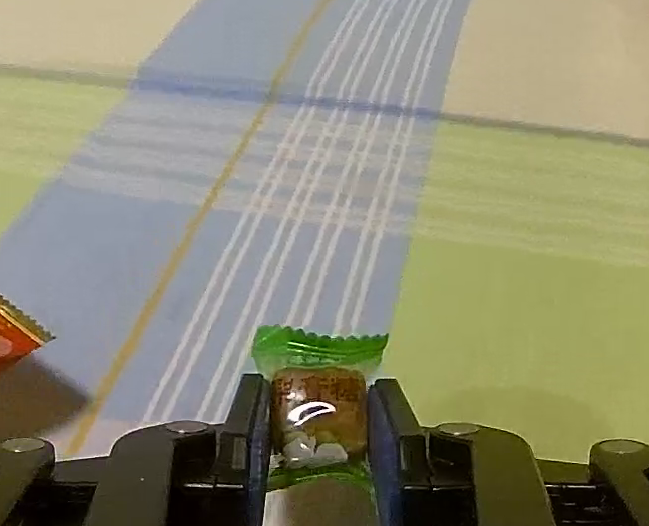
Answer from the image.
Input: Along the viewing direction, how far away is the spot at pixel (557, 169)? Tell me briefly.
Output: Somewhere near 11.3 inches.
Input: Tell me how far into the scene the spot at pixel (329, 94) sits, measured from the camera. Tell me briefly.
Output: About 12.9 inches.
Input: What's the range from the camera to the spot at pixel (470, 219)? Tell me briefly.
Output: Estimated at 10.5 inches.
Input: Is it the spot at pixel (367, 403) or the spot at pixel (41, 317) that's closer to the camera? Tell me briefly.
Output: The spot at pixel (367, 403), by the look of it.
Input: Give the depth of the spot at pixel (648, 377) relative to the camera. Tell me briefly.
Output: About 8.4 inches.
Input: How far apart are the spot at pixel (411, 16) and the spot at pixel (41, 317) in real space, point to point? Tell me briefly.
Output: Somewhere around 9.8 inches.
